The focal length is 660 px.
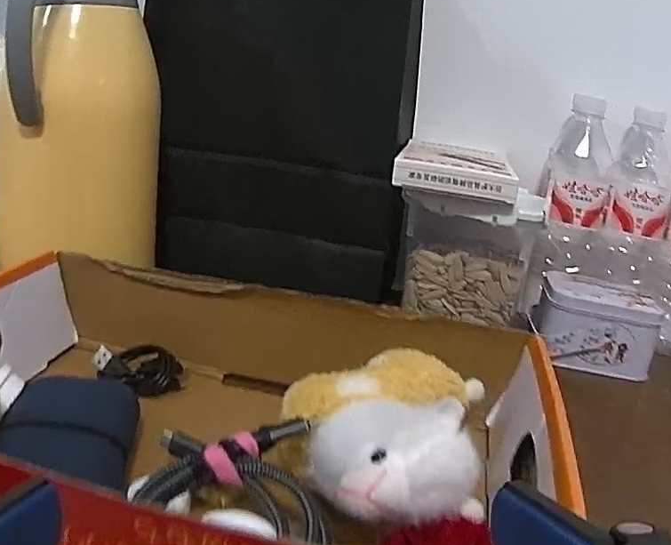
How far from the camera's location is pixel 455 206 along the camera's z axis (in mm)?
512

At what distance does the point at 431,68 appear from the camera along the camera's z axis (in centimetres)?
62.7

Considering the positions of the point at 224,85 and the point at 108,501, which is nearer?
the point at 108,501

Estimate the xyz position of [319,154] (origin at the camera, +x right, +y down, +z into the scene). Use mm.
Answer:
(-13, -100, 556)

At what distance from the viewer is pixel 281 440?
0.290 metres

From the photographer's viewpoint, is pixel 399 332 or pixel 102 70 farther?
pixel 102 70

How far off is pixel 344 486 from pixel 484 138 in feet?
1.526

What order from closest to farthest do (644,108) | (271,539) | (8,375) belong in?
1. (271,539)
2. (8,375)
3. (644,108)

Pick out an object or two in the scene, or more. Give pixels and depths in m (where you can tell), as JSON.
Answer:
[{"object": "navy pouch", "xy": [72, 425], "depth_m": 0.295}, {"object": "seed jar", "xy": [462, 243], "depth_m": 0.538}, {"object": "coiled black cable", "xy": [143, 367]}, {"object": "tin", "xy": [595, 324], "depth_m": 0.514}, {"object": "plush hamster", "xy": [397, 444], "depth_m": 0.255}]

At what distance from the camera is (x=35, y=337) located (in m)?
0.402

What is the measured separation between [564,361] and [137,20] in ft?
1.451

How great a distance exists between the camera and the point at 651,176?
576 mm

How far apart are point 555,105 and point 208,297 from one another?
397 millimetres

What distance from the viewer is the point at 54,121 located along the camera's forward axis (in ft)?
1.450

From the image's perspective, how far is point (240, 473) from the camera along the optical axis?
0.277 metres

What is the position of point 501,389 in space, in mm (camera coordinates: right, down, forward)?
(103, 71, 395)

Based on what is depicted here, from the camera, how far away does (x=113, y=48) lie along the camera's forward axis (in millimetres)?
457

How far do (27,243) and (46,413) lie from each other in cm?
21.7
